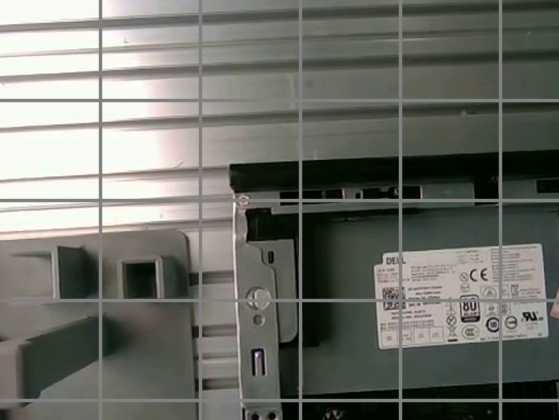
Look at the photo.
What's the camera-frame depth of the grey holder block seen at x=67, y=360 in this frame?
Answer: Approx. 29.4 cm
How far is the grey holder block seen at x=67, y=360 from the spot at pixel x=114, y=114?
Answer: Approx. 18.8 cm
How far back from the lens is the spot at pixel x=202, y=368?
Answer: Approx. 36.9 cm
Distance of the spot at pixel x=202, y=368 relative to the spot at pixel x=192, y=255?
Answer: Approx. 8.5 cm
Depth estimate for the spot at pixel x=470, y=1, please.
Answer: Approx. 40.0 cm
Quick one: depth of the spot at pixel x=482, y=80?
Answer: Approx. 39.4 cm
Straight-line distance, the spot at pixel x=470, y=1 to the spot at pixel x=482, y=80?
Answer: Approx. 6.3 cm
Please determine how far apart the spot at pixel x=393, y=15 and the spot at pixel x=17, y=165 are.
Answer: Approx. 31.1 cm
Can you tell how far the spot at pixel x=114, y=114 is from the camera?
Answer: Approx. 39.0 cm
